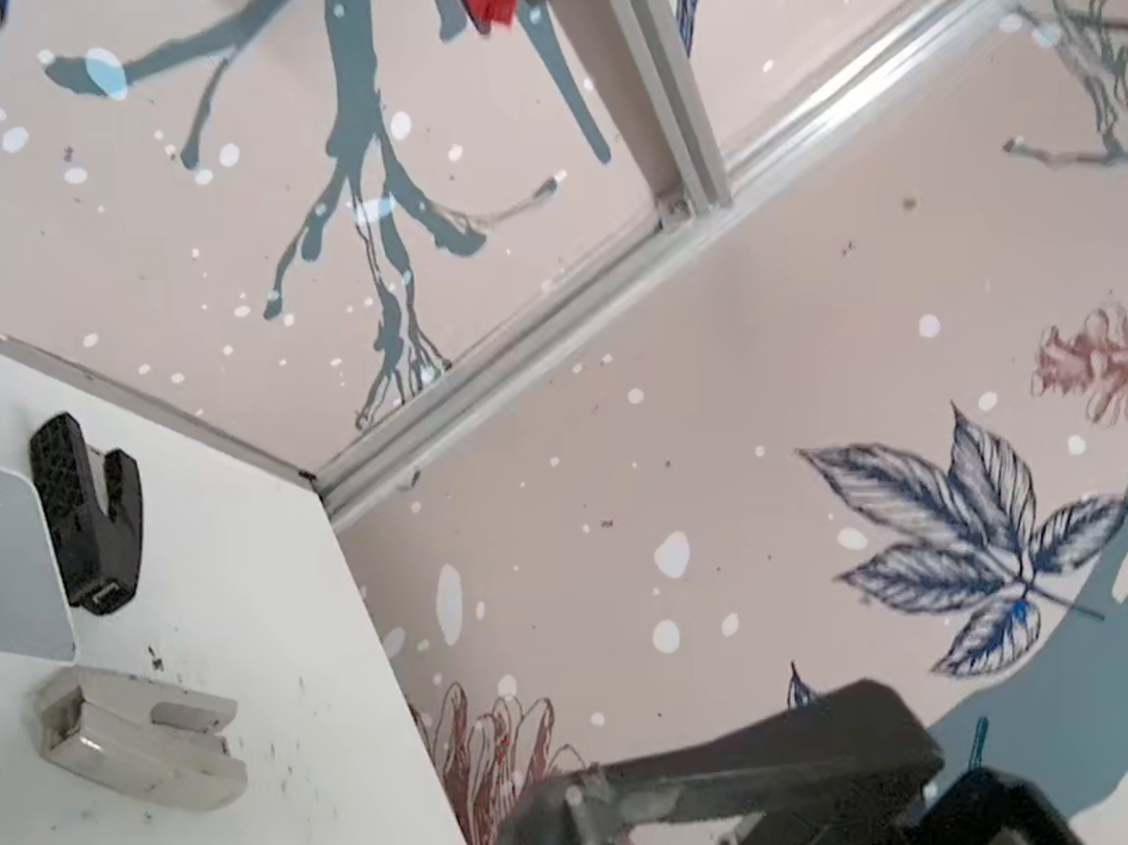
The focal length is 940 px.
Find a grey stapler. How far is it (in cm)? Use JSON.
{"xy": [132, 732], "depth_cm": 42.4}
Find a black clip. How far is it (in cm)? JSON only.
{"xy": [94, 522], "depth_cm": 47.7}
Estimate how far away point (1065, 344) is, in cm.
67.1
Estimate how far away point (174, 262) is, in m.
0.62
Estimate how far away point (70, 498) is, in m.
0.49
